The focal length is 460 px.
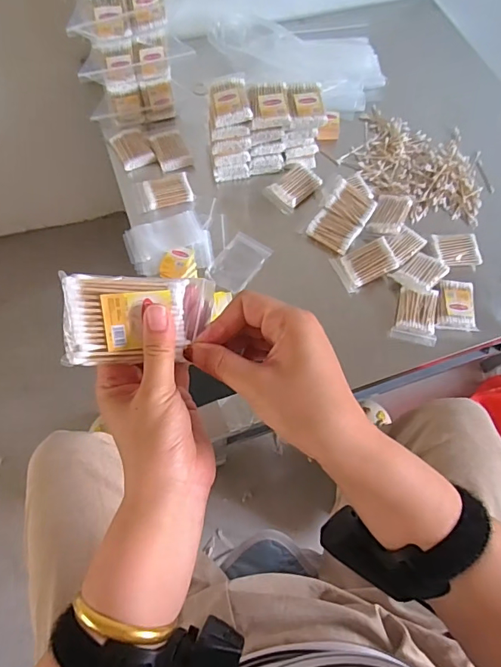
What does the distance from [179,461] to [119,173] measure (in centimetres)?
61.9

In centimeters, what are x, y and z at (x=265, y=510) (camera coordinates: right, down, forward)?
(3.1, 37.7, 97.5)

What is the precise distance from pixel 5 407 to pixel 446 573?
3.590 feet

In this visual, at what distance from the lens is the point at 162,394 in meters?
0.28

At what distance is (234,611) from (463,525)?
0.25 m

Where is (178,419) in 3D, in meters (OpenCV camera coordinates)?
(-0.044, 0.053, 0.279)

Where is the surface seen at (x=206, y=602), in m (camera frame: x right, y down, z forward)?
(-0.040, 0.244, 0.415)

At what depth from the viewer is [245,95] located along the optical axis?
0.68 meters

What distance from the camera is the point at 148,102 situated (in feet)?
2.54

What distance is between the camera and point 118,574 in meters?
0.26

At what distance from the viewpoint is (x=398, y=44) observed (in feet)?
3.12

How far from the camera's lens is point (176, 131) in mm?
786

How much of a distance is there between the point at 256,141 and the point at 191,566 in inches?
24.42

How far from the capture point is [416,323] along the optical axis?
0.66 meters

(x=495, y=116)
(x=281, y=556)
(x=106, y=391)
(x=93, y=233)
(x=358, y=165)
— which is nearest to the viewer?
(x=106, y=391)

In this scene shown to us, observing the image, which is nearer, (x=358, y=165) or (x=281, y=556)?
(x=281, y=556)

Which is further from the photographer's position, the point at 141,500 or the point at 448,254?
the point at 448,254

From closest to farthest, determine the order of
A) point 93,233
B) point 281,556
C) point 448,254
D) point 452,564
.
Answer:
point 452,564, point 281,556, point 448,254, point 93,233

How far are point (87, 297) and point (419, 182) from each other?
0.66 metres

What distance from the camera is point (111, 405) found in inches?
11.55

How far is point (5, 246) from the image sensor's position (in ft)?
4.05

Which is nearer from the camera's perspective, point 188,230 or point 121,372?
point 121,372

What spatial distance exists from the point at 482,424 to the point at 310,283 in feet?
1.01
